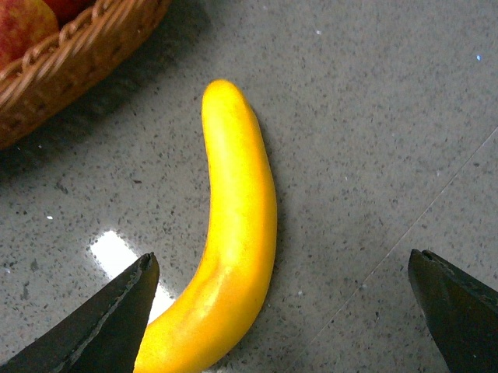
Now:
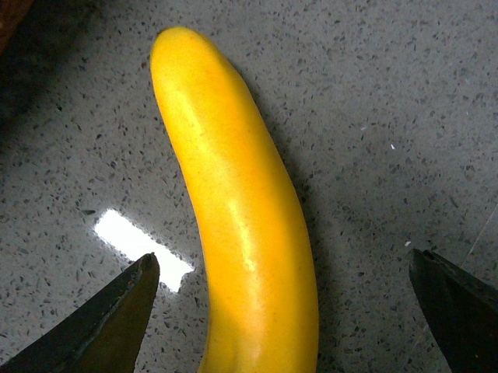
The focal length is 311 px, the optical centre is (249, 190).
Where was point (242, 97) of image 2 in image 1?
[252, 126]
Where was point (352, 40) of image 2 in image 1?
[332, 108]
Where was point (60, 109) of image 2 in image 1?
[135, 114]
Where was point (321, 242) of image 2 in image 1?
[287, 231]
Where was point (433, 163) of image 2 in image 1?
[371, 194]
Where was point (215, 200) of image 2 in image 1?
[223, 178]
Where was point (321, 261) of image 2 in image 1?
[285, 243]
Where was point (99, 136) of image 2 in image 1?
[156, 136]
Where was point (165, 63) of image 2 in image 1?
[211, 98]
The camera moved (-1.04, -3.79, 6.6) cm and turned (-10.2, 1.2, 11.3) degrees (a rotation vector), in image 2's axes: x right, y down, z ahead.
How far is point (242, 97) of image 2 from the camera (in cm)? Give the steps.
In image 1: (252, 126)
Lens distortion: small
Without the rotation = (252, 126) rotated by (10.2, -1.2, -11.3) degrees = (227, 67)
Disparity in y = 67 − 97 = -30 px
Pixels from centre = 67 − 190 = -123 px
Depth = (focal length × move down − pixels from centre × move ahead) / disparity = (311 × (-3.79) − (-123) × 6.6) / (-30) = (-1178.69 − (-811.8)) / (-30) = -366.89 / (-30) = 12.2 cm
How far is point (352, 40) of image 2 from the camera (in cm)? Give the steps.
In image 1: (332, 108)
Lens distortion: small
Without the rotation = (332, 108) rotated by (10.2, -1.2, -11.3) degrees = (306, 31)
Disparity in x = 306 − 352 = -46 px
Pixels from centre = 306 − 249 = 57 px
Depth = (focal length × move right − pixels from centre × move ahead) / disparity = (311 × (-1.04) − 57 × 6.6) / (-46) = (-323.44 − 376.2) / (-46) = -699.64 / (-46) = 15.2 cm
